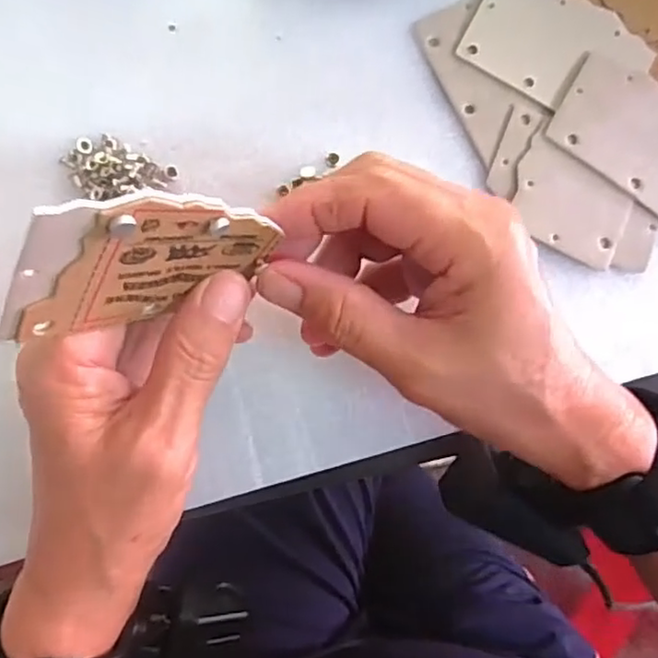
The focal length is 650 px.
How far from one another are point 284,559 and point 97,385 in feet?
0.85

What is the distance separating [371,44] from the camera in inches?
12.12

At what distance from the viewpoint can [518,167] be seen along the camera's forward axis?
299 mm

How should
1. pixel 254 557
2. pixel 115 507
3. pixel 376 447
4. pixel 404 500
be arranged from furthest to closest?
1. pixel 404 500
2. pixel 254 557
3. pixel 376 447
4. pixel 115 507

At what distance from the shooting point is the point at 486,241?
0.20m

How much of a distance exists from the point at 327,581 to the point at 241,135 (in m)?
0.30

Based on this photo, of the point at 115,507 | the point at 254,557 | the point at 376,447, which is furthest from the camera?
the point at 254,557

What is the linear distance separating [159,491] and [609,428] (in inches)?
5.97

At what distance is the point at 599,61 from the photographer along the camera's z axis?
31.0 cm

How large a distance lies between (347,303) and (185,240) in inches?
2.17

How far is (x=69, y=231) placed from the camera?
164 millimetres

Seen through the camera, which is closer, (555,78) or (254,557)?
(555,78)

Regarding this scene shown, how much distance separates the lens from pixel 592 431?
22.0 centimetres

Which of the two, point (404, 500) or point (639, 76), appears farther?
point (404, 500)

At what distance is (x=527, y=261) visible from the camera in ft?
0.67

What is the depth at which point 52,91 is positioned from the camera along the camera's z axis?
29.6 cm

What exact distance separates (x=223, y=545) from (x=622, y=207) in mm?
310

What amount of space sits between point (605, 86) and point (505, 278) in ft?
0.53

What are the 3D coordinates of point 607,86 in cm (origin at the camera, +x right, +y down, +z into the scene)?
(13.0, -11.3, 30.8)

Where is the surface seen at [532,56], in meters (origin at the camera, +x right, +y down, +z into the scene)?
(0.095, -0.127, 0.309)

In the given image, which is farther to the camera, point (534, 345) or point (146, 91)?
point (146, 91)

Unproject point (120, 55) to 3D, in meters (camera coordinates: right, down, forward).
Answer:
(-0.094, -0.123, 0.301)

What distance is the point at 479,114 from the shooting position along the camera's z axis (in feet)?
1.00
